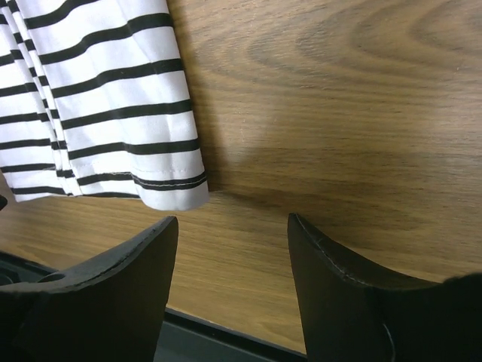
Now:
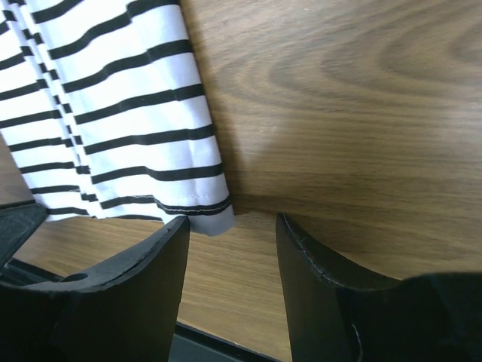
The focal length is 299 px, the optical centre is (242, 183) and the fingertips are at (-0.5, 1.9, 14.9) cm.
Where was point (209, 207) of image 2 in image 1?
[184, 182]
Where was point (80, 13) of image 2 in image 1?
out of view
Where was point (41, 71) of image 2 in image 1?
[15, 41]
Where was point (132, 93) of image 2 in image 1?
[110, 66]
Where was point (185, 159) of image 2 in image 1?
[162, 133]
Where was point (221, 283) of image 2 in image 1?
[197, 261]
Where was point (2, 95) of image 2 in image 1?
out of view
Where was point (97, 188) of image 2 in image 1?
[74, 164]
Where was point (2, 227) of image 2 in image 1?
out of view
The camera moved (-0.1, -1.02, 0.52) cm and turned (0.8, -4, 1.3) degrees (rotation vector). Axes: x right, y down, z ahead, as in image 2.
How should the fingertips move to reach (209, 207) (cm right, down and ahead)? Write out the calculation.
Match in image 1: (184, 182)
Lens distortion: small
With the camera's turn undone = (184, 182) rotated by (-0.8, 4, -1.3) degrees = (205, 187)
Disparity in y = 187 − 207 = -20 px
Pixels from centre = 187 − 183 = 4 px
Depth = (focal length × move down − pixels from centre × move ahead) / disparity = (299 × (-1.02) − 4 × 0.52) / (-20) = (-304.98 − 2.08) / (-20) = -307.06 / (-20) = 15.4 cm
Right of the camera = (x − centre x) × depth / focal length = (209 − 242) × 15.4 / 299 = -1.7 cm
Down from the camera = (y − centre y) × depth / focal length = (207 − 183) × 15.4 / 299 = 1.2 cm
Offset = (right, down, depth) − fingertips = (-1.7, 1.2, 15.4) − (-0.5, 1.9, 14.9) = (-1.2, -0.7, 0.5) cm
If I closed now, would that point be between the fingertips? maybe
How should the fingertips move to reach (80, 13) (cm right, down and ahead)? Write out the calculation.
Match in image 1: out of view, so can't triangulate
Depth by eye ≈ 14.5 cm
Right of the camera ≈ -8.0 cm
Down from the camera ≈ -8.3 cm
Offset = (right, down, depth) − fingertips = (-8.0, -8.3, 14.5) − (-0.5, 1.9, 14.9) = (-7.5, -10.2, -0.4) cm
If I closed now, would that point be between the fingertips? no
